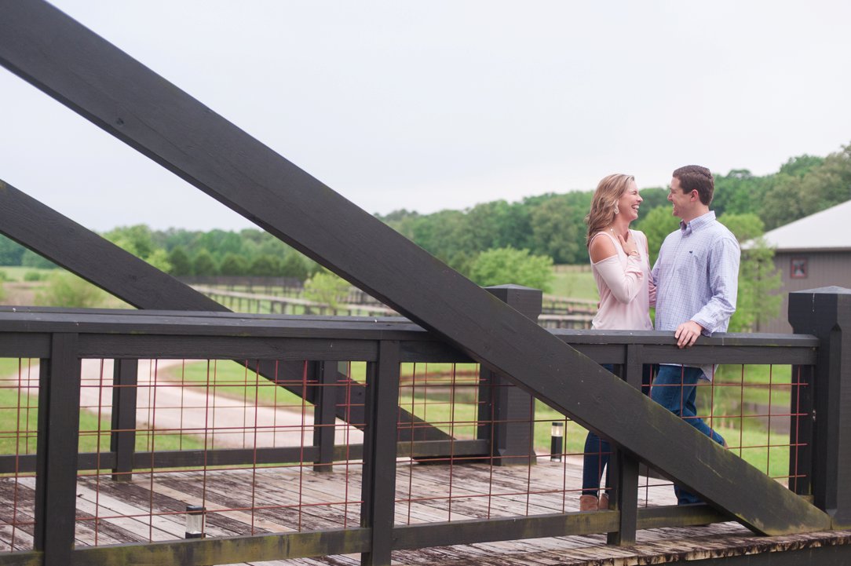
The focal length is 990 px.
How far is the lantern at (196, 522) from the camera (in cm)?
336.7
